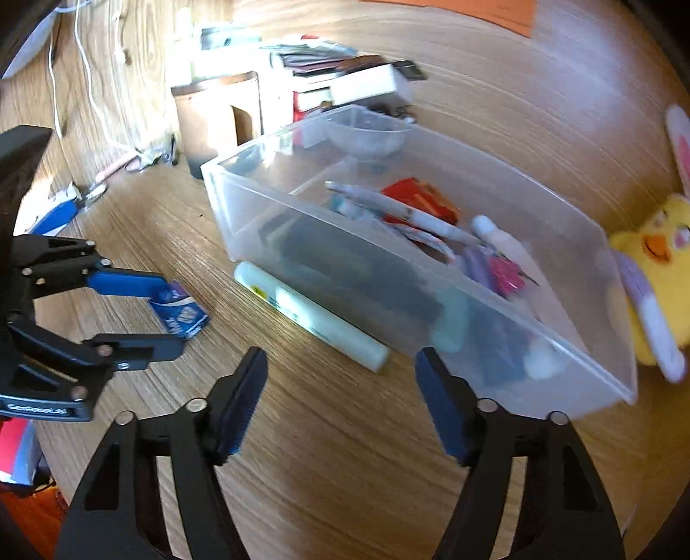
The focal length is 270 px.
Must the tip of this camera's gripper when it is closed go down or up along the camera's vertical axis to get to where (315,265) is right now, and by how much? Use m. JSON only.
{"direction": "up", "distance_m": 0.047}

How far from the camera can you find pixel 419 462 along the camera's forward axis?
4.36 inches

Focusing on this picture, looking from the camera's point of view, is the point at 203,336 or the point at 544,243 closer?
the point at 203,336

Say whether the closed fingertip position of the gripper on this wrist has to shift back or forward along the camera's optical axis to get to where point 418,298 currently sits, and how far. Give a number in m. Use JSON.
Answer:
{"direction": "back", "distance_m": 0.020}

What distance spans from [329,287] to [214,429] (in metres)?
0.10

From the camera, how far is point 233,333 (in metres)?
0.15

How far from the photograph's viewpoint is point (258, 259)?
168mm

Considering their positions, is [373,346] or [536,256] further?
[536,256]

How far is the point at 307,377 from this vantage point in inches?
5.42

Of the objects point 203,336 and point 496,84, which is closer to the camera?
point 203,336

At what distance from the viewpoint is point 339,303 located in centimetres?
15.3

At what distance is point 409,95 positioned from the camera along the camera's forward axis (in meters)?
0.25

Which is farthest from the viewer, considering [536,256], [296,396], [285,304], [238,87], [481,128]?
[481,128]

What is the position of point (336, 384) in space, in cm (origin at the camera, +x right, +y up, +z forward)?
(-0.2, -5.3, 13.6)

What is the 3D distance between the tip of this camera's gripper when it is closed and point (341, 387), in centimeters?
1.8

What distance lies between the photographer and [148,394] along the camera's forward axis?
0.12 m

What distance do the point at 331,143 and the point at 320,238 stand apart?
14.2 centimetres

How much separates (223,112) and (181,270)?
14.5cm

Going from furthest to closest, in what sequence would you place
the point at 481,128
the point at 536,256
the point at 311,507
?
1. the point at 481,128
2. the point at 536,256
3. the point at 311,507

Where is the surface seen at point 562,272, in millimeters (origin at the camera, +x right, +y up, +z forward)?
(209, 13, 187)

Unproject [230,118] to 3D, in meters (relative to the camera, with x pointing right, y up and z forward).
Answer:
(-0.095, 0.145, 0.184)

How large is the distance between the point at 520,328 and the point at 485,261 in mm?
79

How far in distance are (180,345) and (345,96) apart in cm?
27.6

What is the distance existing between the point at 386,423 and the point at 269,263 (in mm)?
116

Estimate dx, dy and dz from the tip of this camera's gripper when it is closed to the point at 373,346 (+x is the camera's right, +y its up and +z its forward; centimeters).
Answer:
(1.6, 0.5, 0.7)

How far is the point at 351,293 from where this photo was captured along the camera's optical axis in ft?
0.45

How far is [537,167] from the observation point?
22.4cm
